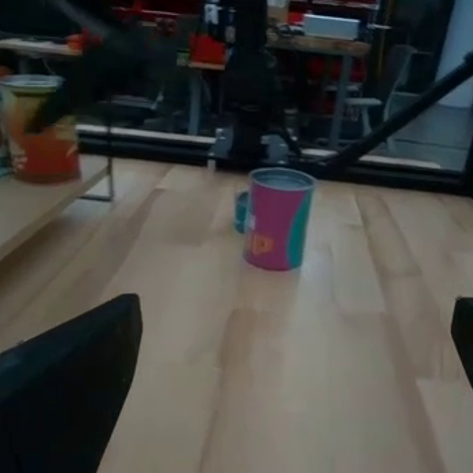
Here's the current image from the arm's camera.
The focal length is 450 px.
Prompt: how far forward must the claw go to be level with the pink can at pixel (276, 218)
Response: 29.3 cm

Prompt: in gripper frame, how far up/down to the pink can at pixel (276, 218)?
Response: down: 6.1 cm

